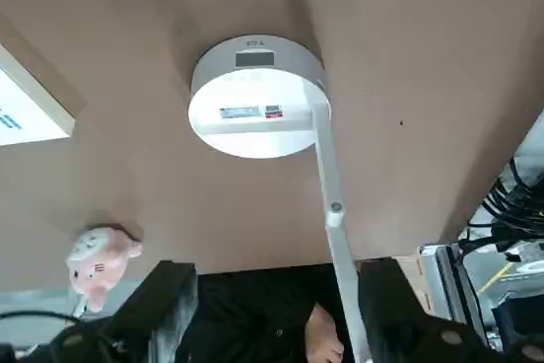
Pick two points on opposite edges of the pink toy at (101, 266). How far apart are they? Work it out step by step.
Real span ~ 7.5 cm
Edge pixels: (74, 247), (119, 279)
Span in pixels = sqrt((119 - 74)**2 + (279 - 247)**2) = 55 px
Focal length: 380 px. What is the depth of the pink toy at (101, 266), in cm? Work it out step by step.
Depth = focal length * real span / span in pixels = 380 * 7.5 / 55 = 51.8 cm
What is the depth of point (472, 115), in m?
0.392
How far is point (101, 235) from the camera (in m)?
0.530
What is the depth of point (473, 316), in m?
0.657
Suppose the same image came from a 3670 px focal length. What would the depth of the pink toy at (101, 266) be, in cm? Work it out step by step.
Depth = focal length * real span / span in pixels = 3670 * 7.5 / 55 = 500.5 cm
